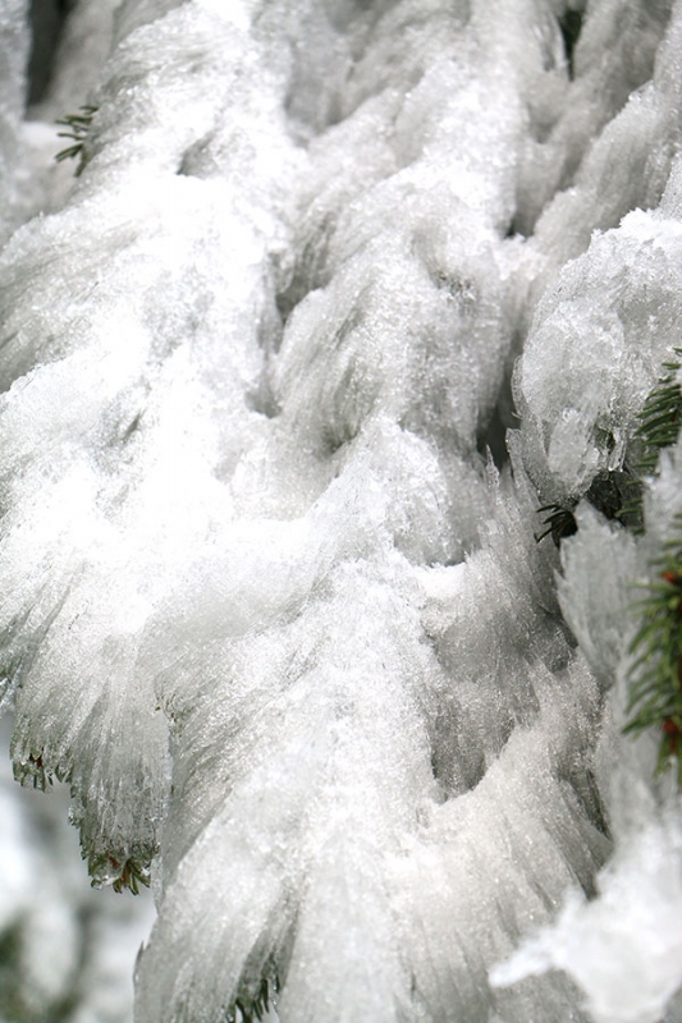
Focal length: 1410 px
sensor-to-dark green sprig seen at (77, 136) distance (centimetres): 61.7
